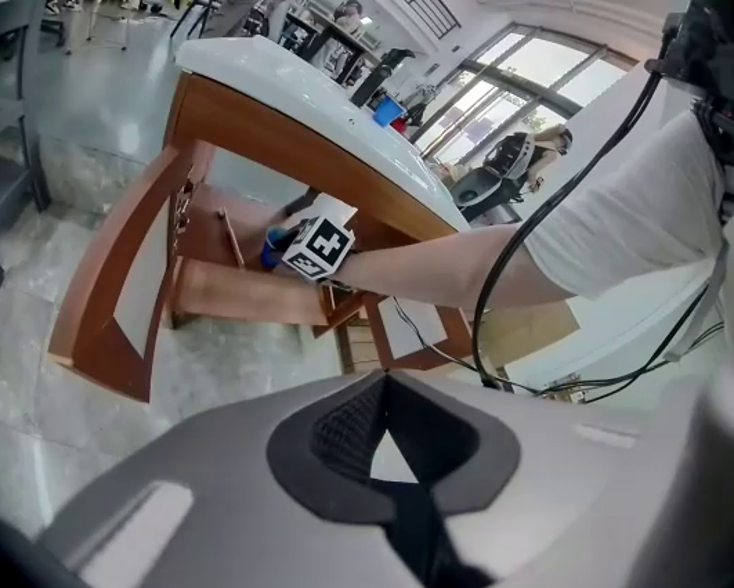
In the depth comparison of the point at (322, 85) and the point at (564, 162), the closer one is the point at (322, 85).
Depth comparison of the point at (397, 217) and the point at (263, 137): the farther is the point at (397, 217).
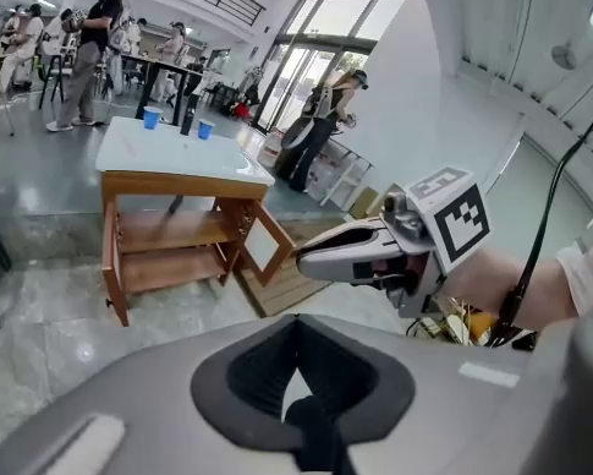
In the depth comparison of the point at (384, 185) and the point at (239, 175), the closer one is the point at (239, 175).
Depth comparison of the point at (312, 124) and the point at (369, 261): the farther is the point at (312, 124).
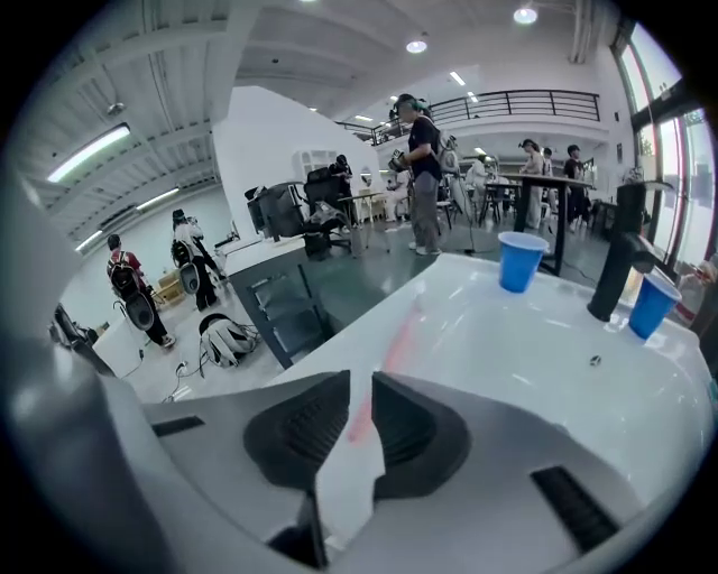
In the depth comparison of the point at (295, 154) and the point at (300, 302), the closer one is the point at (300, 302).
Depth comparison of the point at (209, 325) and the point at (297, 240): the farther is the point at (209, 325).
